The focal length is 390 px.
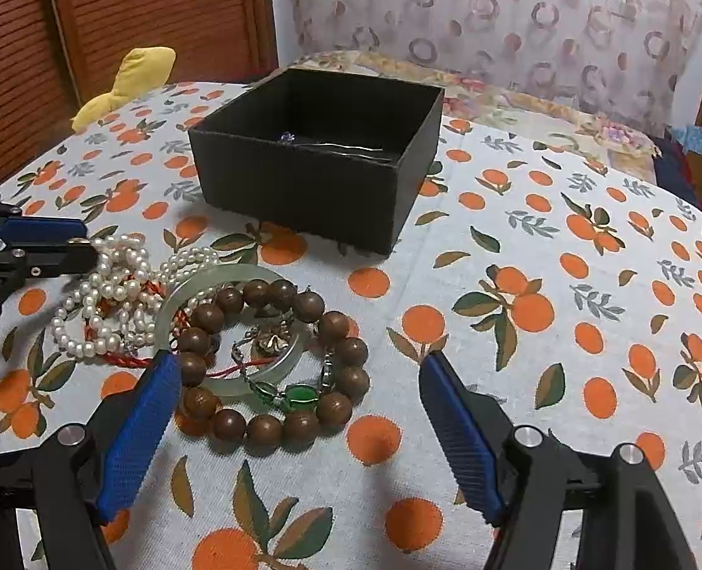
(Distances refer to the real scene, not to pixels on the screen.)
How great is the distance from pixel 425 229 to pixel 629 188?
0.22 meters

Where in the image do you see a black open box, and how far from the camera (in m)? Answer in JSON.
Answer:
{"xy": [321, 167], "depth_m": 0.186}

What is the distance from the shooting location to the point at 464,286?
19.9 cm

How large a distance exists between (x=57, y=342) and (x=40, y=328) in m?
0.02

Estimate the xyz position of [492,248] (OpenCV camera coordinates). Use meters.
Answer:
(0.084, -0.020, 0.220)

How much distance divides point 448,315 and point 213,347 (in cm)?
11.1

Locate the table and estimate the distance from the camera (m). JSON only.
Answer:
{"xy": [587, 306], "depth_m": 0.190}

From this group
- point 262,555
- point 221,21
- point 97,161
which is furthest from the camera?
point 221,21

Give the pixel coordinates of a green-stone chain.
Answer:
(287,393)

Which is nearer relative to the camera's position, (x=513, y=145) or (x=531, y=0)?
(x=513, y=145)

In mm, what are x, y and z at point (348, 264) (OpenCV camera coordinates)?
(-1, -11, 209)

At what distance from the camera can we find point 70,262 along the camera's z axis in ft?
0.55

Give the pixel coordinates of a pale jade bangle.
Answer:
(176, 300)

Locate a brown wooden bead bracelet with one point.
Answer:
(277, 357)

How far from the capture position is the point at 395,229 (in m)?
0.21

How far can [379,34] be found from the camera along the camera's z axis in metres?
1.82

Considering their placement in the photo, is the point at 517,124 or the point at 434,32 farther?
the point at 434,32

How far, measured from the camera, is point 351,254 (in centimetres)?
21.5

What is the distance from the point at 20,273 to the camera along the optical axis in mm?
131

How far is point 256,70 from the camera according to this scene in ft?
4.07

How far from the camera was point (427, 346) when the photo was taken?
0.17 m

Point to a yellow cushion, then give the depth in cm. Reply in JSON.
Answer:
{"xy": [131, 81], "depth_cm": 51.0}

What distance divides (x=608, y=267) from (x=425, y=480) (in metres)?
0.18
